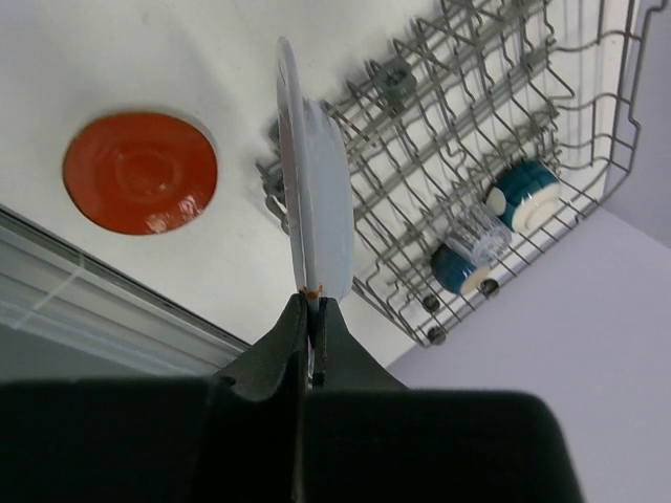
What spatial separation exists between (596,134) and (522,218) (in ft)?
0.740

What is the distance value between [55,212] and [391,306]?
517mm

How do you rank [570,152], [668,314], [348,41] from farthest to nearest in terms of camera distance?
[668,314] → [570,152] → [348,41]

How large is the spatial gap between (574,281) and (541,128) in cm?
41.1

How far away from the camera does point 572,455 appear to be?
2.359 feet

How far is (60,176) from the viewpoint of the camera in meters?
0.328

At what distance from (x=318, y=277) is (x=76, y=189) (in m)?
0.273

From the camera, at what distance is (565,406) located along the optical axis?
0.757m

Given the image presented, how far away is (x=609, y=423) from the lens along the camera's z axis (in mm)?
718

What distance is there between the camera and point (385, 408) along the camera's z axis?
3.3 cm

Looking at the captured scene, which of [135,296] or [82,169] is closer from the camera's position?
[82,169]

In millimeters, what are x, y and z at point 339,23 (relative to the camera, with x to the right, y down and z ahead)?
(5, -203, 358)

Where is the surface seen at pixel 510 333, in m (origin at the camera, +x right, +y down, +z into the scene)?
(0.370, 0.167, 0.859)

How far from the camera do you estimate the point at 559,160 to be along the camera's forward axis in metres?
0.667

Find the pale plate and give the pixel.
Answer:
(309, 200)

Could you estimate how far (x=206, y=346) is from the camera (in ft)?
1.791

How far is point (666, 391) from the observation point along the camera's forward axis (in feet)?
2.316

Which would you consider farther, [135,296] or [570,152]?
[570,152]
